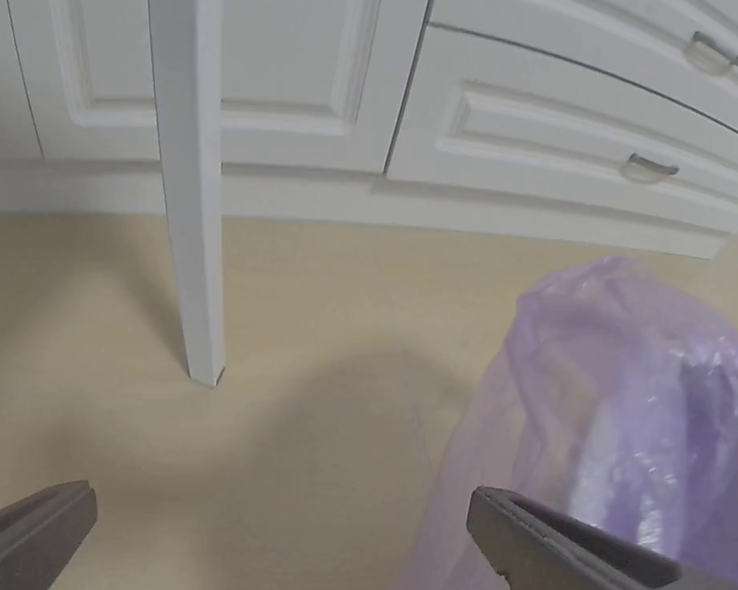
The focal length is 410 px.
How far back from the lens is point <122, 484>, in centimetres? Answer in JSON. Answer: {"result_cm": 26}
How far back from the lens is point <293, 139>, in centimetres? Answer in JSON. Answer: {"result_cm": 42}
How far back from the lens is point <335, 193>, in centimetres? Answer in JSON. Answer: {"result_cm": 50}
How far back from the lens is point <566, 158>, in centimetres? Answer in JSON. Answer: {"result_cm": 52}
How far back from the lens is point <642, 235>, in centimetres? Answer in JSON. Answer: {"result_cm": 67}
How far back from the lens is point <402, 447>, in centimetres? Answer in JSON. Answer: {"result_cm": 35}
